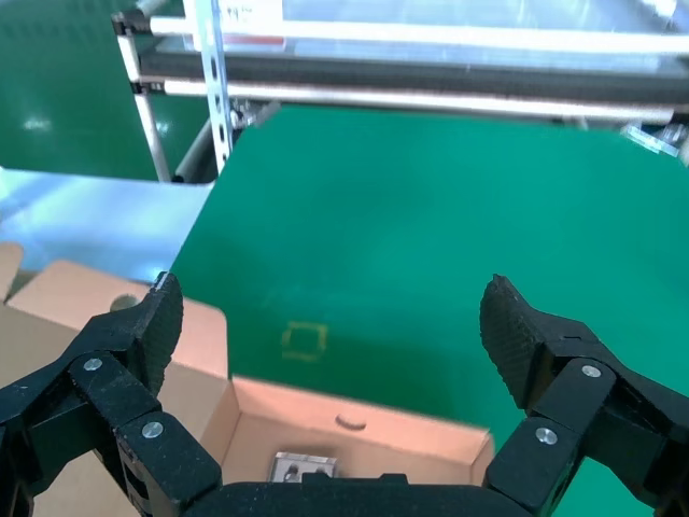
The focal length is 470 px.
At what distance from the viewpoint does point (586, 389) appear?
0.103 meters

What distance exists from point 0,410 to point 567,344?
13.1 cm

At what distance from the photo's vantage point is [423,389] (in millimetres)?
374

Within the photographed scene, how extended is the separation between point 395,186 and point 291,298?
8.28 inches

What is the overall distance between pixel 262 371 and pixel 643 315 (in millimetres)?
344

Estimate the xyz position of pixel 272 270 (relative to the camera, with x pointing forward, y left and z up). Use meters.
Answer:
(0.456, 0.071, -0.012)

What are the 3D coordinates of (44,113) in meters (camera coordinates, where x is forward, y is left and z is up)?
(2.072, 1.396, 0.675)

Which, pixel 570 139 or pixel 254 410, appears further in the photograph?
pixel 570 139

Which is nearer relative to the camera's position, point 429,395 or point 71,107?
point 429,395

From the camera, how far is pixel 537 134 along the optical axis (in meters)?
0.661

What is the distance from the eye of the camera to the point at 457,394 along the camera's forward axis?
373mm

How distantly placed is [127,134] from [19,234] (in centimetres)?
158.9

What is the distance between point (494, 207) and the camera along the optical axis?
54.3 cm

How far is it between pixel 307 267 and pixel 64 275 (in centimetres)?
21.5

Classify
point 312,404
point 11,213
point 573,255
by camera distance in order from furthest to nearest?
point 11,213 → point 573,255 → point 312,404

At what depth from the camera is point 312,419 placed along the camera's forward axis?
0.337m

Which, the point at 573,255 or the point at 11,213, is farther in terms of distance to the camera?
the point at 11,213

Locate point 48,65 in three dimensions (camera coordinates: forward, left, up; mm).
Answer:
(2099, 1392, 912)

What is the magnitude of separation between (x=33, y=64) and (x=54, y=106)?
0.232 meters

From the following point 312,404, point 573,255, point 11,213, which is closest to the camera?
point 312,404

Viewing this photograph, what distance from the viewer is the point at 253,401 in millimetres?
335

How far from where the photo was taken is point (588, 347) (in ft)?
0.400

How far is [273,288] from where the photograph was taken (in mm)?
442
